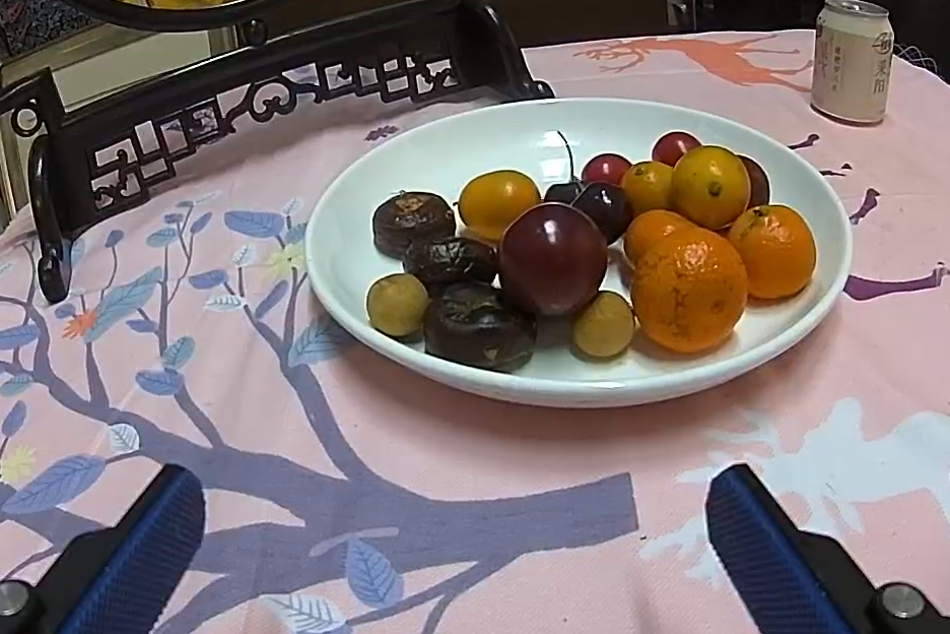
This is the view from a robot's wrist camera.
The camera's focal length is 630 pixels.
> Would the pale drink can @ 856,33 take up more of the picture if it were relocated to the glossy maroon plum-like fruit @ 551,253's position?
yes
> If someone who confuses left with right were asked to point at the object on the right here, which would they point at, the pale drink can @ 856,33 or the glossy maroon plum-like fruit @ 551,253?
the glossy maroon plum-like fruit
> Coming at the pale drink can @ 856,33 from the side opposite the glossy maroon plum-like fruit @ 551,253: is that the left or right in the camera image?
right
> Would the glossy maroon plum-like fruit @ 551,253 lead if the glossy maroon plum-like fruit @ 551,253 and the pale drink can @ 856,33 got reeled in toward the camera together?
yes
